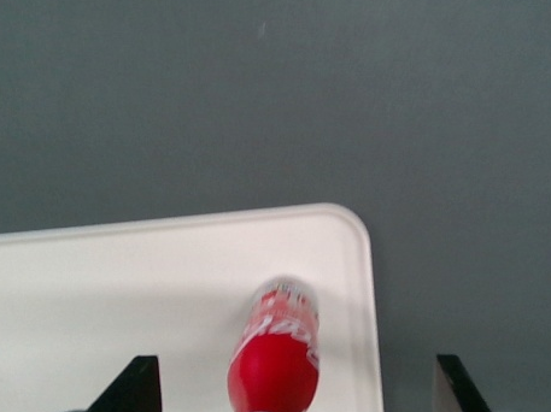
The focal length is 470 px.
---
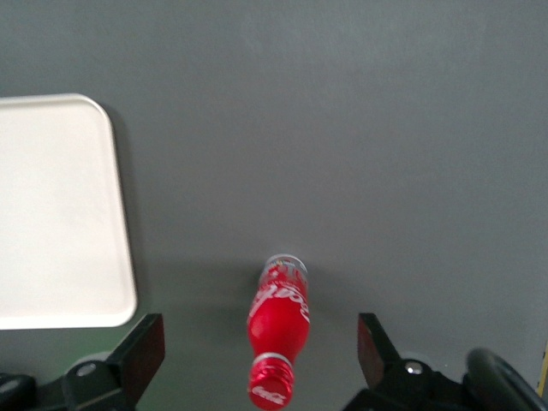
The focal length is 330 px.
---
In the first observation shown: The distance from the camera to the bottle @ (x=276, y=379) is 24.3 cm.
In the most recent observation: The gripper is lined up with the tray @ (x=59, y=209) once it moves 24.0 cm to the left and 2.1 cm up.
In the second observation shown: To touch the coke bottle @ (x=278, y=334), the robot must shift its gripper 1.0 cm to the right, 4.7 cm down and 7.2 cm forward.
